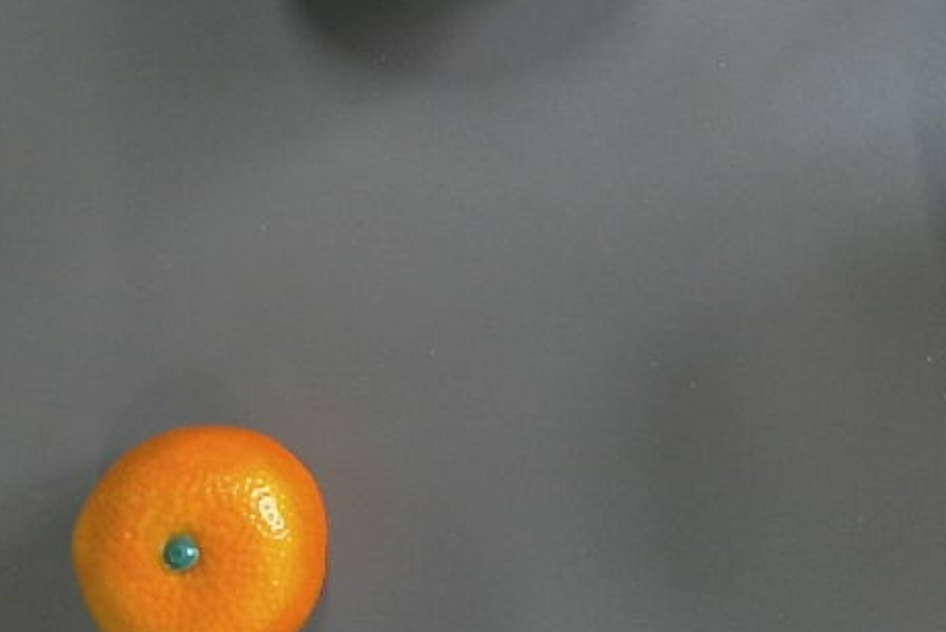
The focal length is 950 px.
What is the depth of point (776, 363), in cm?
31.5
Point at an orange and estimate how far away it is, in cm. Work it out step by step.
Pixel: (202, 550)
Opposite edges: (73, 551), (328, 551)
Span in the image = 328 − 73 = 255 px
Actual span ≈ 7.1 cm
Distance = focal length × actual span / span in the image = 950 × 7.1 / 255 = 26.5 cm
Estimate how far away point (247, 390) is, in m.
0.319
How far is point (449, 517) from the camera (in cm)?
31.0
